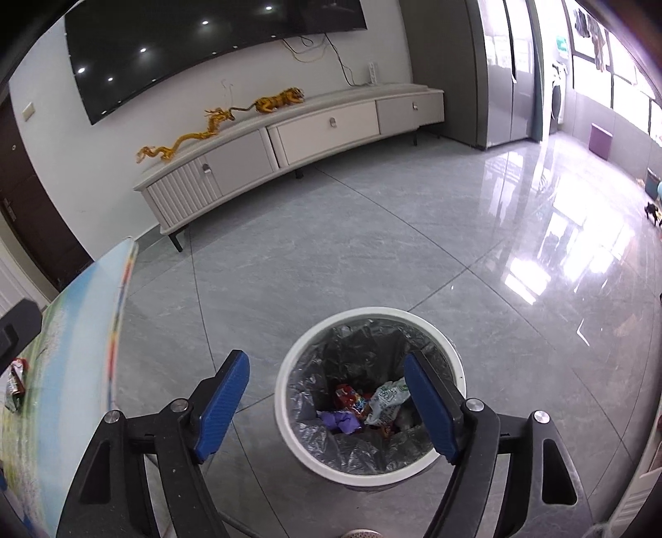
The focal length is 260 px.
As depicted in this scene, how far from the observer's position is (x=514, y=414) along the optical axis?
1.388 feet

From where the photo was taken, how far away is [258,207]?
3.850ft

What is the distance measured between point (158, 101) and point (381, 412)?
1.491 m

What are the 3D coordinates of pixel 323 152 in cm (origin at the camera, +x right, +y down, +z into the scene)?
(-1.8, -69.2, 115.9)

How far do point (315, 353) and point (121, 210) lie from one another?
140.8 centimetres

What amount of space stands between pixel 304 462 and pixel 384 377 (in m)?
0.201

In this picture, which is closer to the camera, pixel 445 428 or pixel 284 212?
pixel 445 428

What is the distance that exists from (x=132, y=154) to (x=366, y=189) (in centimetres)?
121.7

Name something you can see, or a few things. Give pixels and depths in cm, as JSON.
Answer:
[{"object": "purple crumpled scrap", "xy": [341, 422], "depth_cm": 35.4}, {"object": "bin", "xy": [372, 472], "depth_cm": 23.7}, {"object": "red wrapper", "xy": [352, 397], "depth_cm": 38.5}, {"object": "dark plastic bag", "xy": [356, 352], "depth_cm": 38.4}]

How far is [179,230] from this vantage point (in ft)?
3.463

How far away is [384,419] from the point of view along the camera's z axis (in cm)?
36.2

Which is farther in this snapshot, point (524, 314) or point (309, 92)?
point (309, 92)

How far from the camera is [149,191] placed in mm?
836

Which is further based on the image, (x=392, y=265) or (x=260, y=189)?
(x=260, y=189)

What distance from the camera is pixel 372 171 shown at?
3.969 feet

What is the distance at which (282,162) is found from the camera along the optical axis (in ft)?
3.603

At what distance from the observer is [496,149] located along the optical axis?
1.280 metres

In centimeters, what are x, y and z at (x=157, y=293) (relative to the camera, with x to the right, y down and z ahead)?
(-73.8, 1.9, 93.7)
